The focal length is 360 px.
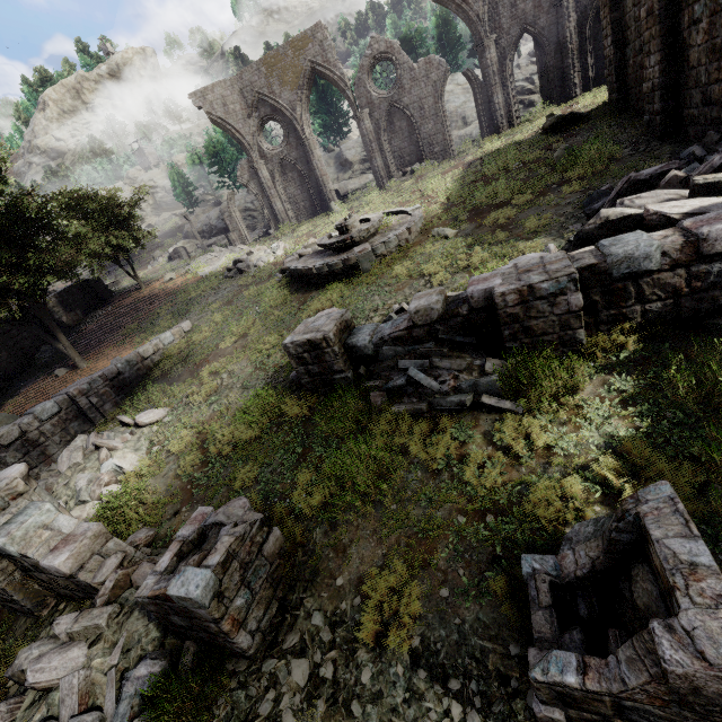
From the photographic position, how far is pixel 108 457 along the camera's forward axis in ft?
32.3

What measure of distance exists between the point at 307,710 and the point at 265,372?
317 inches

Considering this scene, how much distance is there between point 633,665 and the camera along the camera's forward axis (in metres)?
2.46

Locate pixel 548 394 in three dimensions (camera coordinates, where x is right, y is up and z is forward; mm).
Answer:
(2998, -531, 5762)

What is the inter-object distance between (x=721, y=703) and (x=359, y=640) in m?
3.35

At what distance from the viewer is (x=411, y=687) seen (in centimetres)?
386

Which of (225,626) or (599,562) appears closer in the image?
(599,562)

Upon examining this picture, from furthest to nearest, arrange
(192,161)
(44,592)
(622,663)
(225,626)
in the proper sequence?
(192,161)
(44,592)
(225,626)
(622,663)

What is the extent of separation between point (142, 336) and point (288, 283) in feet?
27.8

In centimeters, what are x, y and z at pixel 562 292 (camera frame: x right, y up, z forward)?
(333, 113, 596)

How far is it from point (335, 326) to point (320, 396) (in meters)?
1.81

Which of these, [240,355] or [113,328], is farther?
[113,328]

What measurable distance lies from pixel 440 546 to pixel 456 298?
4618 millimetres

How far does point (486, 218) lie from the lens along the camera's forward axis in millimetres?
12789

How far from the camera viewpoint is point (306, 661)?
4383 millimetres

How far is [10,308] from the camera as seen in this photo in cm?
1583

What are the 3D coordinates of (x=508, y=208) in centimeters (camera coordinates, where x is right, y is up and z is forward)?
(501, 520, 1229)

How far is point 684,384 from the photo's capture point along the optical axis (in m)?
4.79

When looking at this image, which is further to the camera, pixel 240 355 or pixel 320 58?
pixel 320 58

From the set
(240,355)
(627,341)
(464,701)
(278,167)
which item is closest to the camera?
(464,701)

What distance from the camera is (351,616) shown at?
462cm

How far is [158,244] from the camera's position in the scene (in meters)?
57.9

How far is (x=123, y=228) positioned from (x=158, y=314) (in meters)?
9.66
